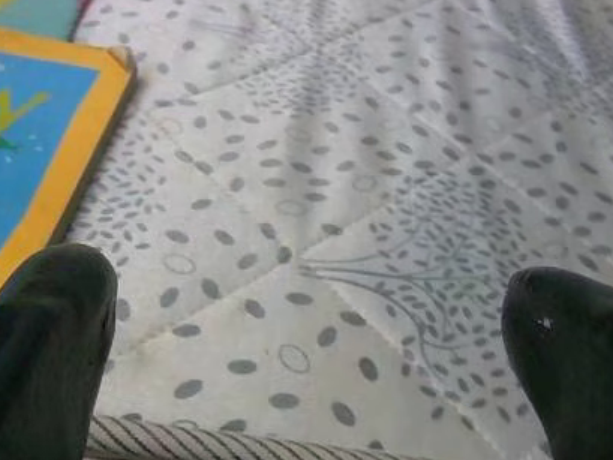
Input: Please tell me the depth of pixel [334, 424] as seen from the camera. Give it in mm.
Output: 179
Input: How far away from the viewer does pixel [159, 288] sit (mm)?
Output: 200
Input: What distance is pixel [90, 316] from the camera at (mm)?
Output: 83
